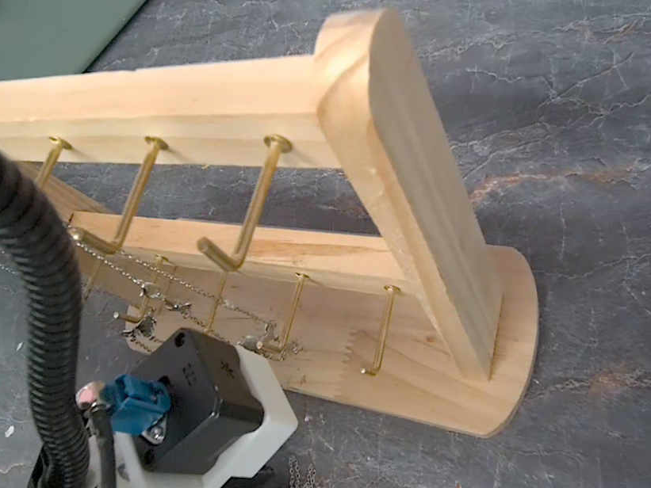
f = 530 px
Question: Could you estimate how far point (533, 447) is from the camera?
Answer: approx. 23.5 cm

Question: Depth check: which is nearer the camera, point (506, 100) or point (522, 317)?
Answer: point (522, 317)

Question: Tell me the distance from the camera to point (535, 403).
Answer: approx. 24.2 cm

Question: How long would a straight line from point (442, 208) to point (506, 100) be?
Answer: approx. 19.7 cm

Question: point (442, 208) or point (530, 240) nearer to camera
Answer: point (442, 208)

Question: What depth does the camera see point (400, 455) at?
Answer: approx. 25.7 cm

